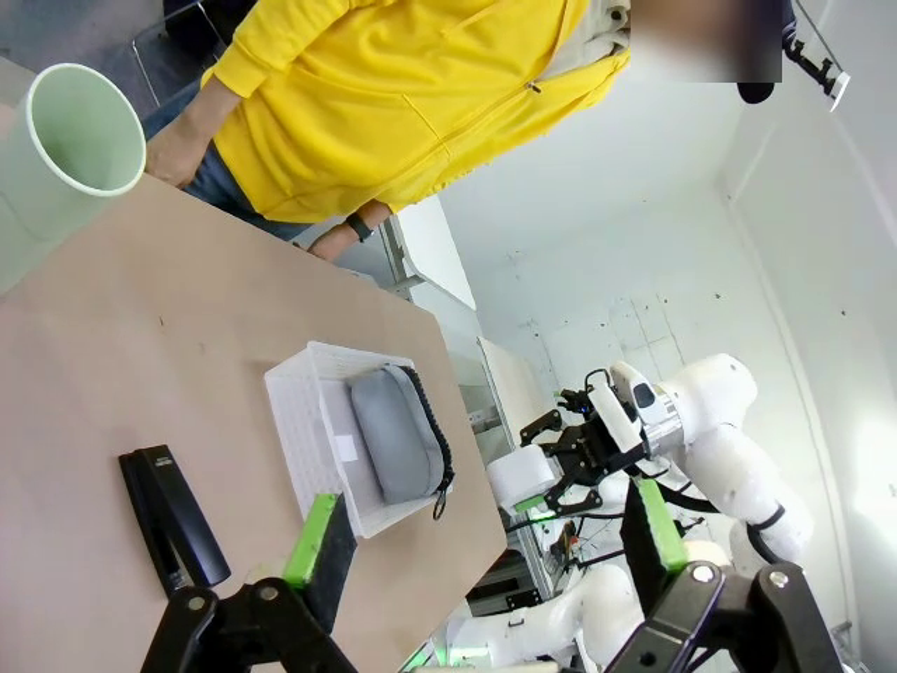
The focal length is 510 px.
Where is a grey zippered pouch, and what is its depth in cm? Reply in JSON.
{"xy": [397, 447], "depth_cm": 67.4}
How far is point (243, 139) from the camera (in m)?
0.636
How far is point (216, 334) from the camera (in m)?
0.495
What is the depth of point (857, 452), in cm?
243.9
